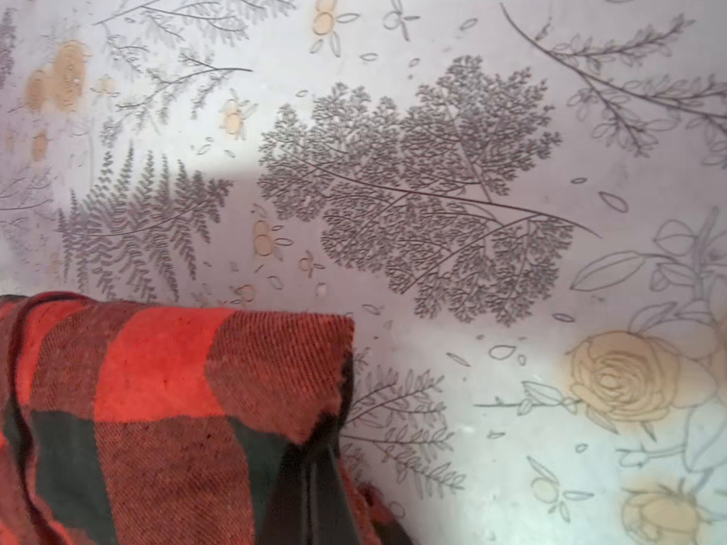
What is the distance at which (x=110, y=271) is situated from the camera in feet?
0.74

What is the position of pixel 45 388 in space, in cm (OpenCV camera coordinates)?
(-10.7, 3.7, 11.9)

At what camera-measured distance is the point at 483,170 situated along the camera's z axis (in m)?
0.14

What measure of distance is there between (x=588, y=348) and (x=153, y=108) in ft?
0.76

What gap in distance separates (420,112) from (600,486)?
13.3 cm

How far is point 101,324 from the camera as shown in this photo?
0.12m

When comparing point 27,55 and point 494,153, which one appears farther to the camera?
point 27,55

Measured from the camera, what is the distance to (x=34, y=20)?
0.24 metres

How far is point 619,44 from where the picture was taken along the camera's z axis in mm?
129

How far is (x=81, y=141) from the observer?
231mm

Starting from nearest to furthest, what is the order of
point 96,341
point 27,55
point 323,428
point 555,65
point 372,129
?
point 323,428, point 96,341, point 555,65, point 372,129, point 27,55

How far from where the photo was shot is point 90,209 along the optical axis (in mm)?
231

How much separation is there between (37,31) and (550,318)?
36.4 centimetres

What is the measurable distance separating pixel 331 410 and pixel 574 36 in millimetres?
133

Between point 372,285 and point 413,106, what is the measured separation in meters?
0.07

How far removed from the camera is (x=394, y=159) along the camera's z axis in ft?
0.51

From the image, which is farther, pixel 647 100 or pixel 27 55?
pixel 27 55

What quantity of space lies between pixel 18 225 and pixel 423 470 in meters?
0.33

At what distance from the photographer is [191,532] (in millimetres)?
106

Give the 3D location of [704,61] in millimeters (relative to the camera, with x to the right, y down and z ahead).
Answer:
(96, -57, 122)

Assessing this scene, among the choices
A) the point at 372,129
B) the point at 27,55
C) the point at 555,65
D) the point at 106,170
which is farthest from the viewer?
the point at 27,55

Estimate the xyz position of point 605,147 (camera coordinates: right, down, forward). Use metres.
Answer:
(0.075, -0.038, 0.132)

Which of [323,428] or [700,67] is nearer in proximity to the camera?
[323,428]
